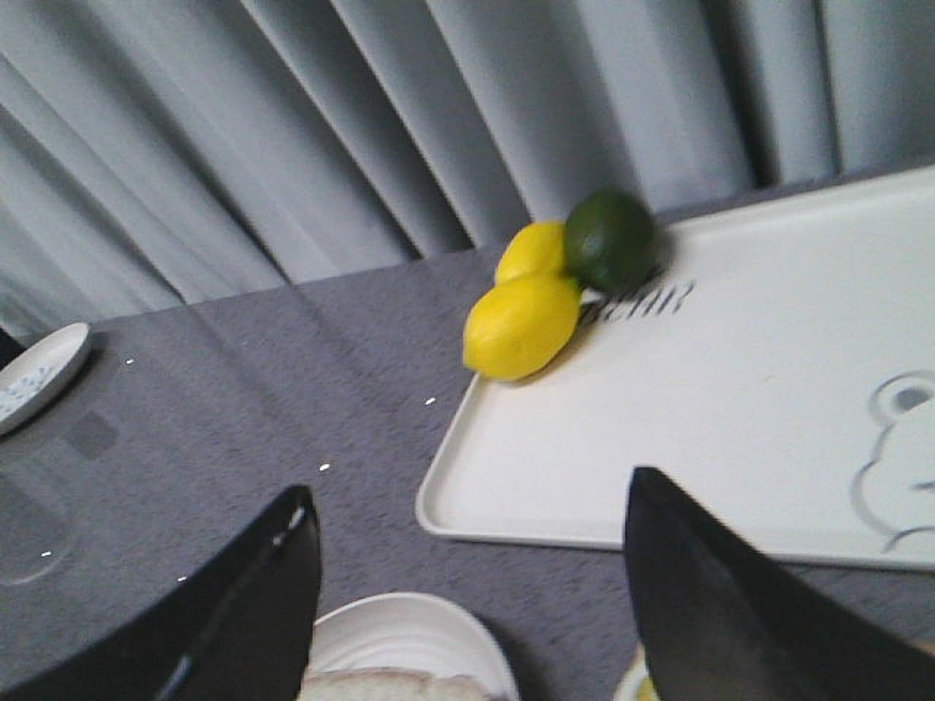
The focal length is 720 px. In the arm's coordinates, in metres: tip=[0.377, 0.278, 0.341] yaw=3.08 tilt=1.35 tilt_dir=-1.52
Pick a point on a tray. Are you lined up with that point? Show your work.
Tray: pixel (764, 373)
Where the gripper would land, going straight down: below the picture
Offset right in the picture ≈ 0.068 m
Offset up in the picture ≈ 0.241 m
Picture right, in the arm's axes = (cos(yaw), sin(yaw)) = (cos(3.08), sin(3.08)) = (-0.998, 0.062)
Picture up, in the arm's axes = (-sin(yaw), cos(yaw)) = (-0.062, -0.998)
Move = offset right × picture right + offset up × picture up = 0.068 × (-0.998, 0.062) + 0.241 × (-0.062, -0.998) = (-0.083, -0.236) m
Target = tip + move = (0.377, 0.278) + (-0.083, -0.236) = (0.294, 0.042) m
Length of the move = √((-0.083)² + (-0.236)²) = 0.250 m
Lined up (within 0.02 m)? 0.250 ≥ 0.02, so no
